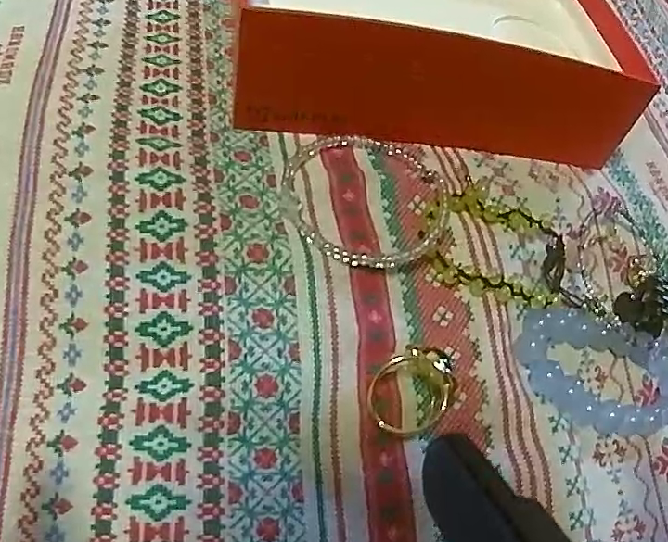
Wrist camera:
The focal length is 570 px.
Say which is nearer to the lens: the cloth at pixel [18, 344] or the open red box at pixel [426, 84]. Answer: The cloth
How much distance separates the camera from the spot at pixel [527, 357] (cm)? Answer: About 19 cm
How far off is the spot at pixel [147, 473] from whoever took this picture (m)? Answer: About 0.15 m
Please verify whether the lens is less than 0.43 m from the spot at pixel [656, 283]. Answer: Yes
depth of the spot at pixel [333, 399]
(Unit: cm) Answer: About 17 cm
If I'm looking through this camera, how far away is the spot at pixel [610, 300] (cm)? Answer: About 22 cm
